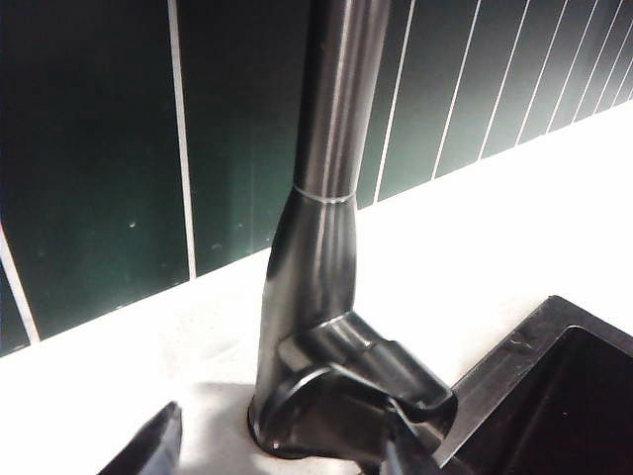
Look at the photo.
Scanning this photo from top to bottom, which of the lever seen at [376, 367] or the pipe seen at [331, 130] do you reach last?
The lever.

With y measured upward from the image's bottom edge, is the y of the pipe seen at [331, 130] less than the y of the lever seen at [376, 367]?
No.

